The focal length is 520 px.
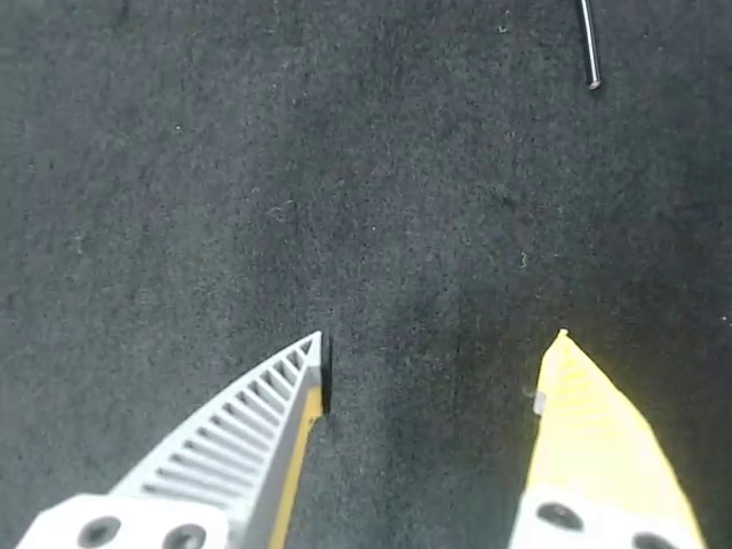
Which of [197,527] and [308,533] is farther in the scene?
[308,533]

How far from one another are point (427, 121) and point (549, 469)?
11.3cm

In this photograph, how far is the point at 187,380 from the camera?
0.166 meters

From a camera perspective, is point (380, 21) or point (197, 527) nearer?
point (197, 527)

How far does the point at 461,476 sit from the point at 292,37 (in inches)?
5.90

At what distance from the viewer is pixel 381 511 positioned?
0.154m

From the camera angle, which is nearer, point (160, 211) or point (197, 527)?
point (197, 527)

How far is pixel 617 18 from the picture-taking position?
0.164 metres

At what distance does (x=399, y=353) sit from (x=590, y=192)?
3.00 inches

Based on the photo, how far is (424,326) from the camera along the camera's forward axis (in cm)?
15.9

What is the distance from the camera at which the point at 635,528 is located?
7.2 cm

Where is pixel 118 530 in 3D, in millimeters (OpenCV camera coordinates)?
(-33, 37, 73)

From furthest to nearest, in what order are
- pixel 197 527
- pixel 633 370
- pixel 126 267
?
pixel 126 267 > pixel 633 370 > pixel 197 527

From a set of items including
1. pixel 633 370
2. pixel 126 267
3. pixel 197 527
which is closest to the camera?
pixel 197 527

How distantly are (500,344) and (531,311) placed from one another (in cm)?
1.4

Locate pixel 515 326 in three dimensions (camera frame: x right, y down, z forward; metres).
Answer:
(0.049, 0.018, 0.157)

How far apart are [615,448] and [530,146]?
0.100m

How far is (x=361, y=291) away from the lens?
16.3cm

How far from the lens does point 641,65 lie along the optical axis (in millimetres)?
162

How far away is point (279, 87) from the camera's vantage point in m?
0.174

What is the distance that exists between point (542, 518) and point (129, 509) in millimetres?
60

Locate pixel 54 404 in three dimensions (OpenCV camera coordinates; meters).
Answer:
(-0.097, 0.045, 0.170)

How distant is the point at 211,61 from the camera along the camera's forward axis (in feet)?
0.584
